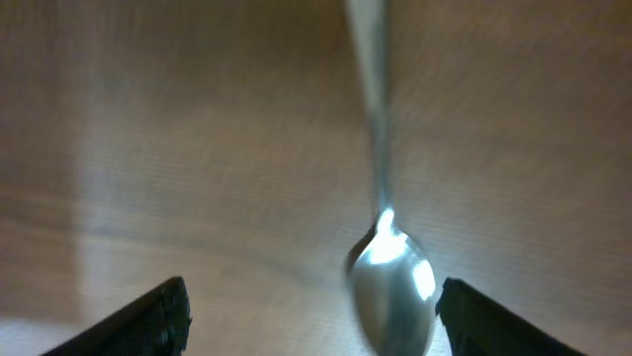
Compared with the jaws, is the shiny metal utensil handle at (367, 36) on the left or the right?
right

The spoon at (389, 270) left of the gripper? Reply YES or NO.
NO

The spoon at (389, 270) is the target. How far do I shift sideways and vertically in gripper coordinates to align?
right by 4.0cm, down by 4.3cm

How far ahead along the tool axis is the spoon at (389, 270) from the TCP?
approximately 6.1cm

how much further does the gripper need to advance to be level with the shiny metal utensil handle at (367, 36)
approximately 8.8cm

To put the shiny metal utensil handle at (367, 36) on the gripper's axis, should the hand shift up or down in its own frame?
up

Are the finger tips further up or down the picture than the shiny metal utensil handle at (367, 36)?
down

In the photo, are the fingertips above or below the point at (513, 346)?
above

